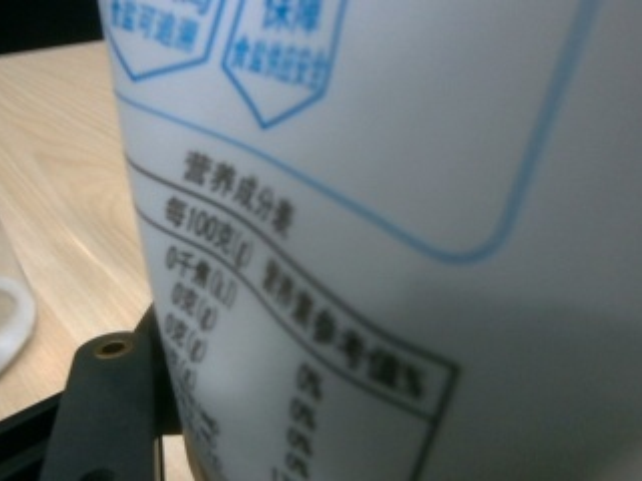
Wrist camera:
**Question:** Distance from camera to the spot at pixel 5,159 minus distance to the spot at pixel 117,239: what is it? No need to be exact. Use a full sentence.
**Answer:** The camera's distance to the spot at pixel 5,159 is greater than its distance to the spot at pixel 117,239 by 7 centimetres.

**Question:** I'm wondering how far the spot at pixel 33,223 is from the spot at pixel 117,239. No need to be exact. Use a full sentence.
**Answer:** Measured in 3D, the distance from the spot at pixel 117,239 to the spot at pixel 33,223 is 5 centimetres.

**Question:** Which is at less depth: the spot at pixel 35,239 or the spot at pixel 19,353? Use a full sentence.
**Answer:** Between the spot at pixel 35,239 and the spot at pixel 19,353, the lens is nearest to the spot at pixel 19,353.

